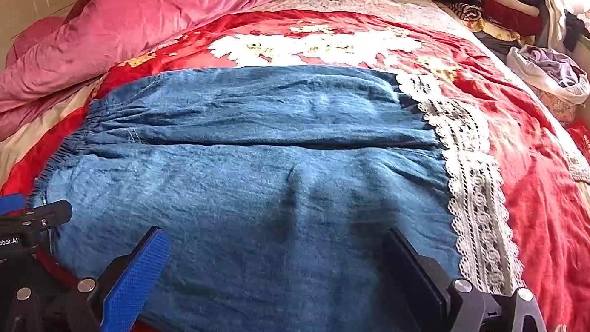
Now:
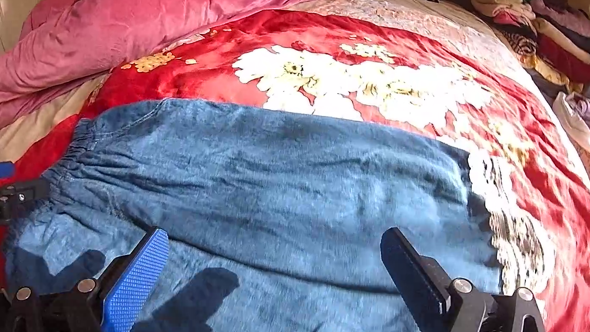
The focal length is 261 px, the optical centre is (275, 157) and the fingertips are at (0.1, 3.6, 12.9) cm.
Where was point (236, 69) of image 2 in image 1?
[211, 50]
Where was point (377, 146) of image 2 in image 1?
[319, 74]
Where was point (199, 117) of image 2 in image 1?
[189, 78]
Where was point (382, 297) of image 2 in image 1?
[338, 151]
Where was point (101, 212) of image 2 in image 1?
[123, 143]
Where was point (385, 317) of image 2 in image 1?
[344, 161]
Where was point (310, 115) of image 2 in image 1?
[269, 66]
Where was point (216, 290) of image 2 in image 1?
[217, 161]
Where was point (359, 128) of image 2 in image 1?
[304, 67]
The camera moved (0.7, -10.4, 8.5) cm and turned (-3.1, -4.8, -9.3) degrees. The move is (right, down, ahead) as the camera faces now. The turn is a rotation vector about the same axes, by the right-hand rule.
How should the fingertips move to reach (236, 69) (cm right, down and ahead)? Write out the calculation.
Match in image 1: (211, 50)
Lens distortion: too large to triangulate
Depth by eye ≈ 31.9 cm
Right of the camera ≈ -4.9 cm
Down from the camera ≈ -11.3 cm
Offset = (right, down, depth) − fingertips = (-4.9, -11.3, 31.9) − (0.1, 3.6, 12.9) = (-5.0, -14.9, 19.0) cm
Would closing now pinch that exact spot? no
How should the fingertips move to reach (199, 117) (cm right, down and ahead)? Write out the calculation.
Match in image 1: (189, 78)
Lens distortion: too large to triangulate
Depth by eye ≈ 25.9 cm
Right of the camera ≈ -7.9 cm
Down from the camera ≈ -4.1 cm
Offset = (right, down, depth) − fingertips = (-7.9, -4.1, 25.9) − (0.1, 3.6, 12.9) = (-8.0, -7.7, 13.0) cm
Would closing now pinch that exact spot? no
